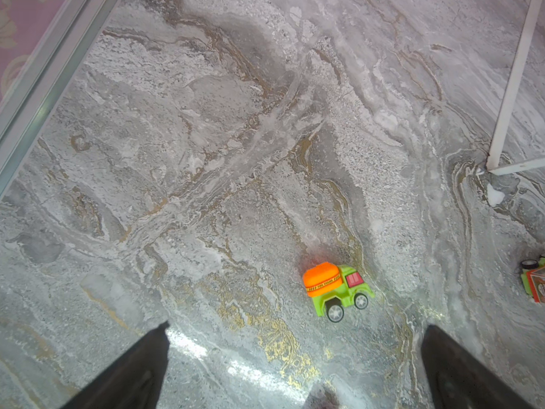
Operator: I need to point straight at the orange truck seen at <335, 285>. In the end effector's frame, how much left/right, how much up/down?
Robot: Right: 1.2 inches / down: 2.5 inches.
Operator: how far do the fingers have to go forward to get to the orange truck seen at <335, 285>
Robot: 3.4 inches.
